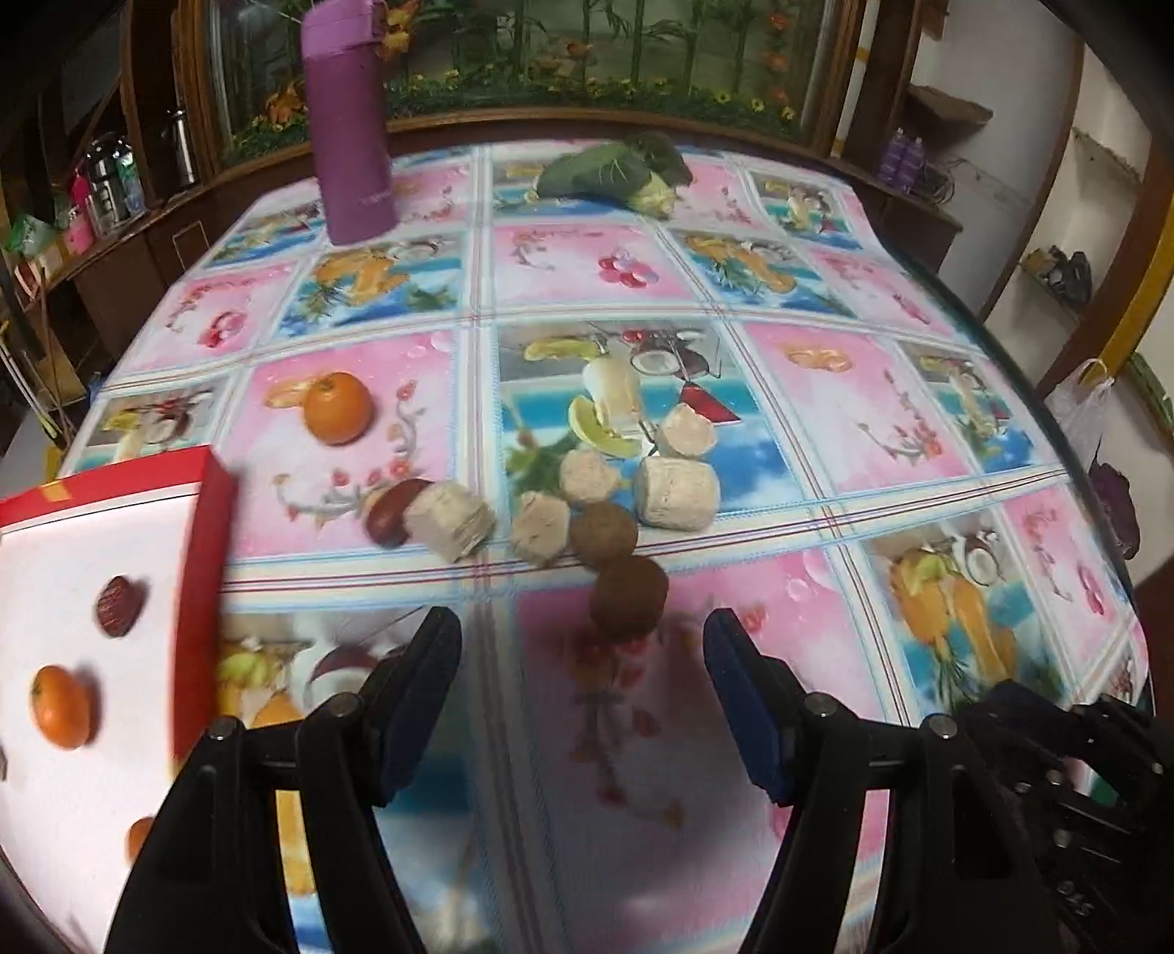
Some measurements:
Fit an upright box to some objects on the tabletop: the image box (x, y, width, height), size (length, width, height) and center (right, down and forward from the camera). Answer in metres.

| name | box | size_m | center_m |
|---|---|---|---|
| brown ball | [589, 556, 80, 87] | [0.022, 0.022, 0.021] | [0.012, 0.039, 0.138] |
| beige food chunk | [404, 481, 91, 82] | [0.026, 0.019, 0.023] | [-0.046, 0.016, 0.148] |
| beige food chunk | [633, 456, 87, 75] | [0.028, 0.019, 0.022] | [0.031, 0.009, 0.162] |

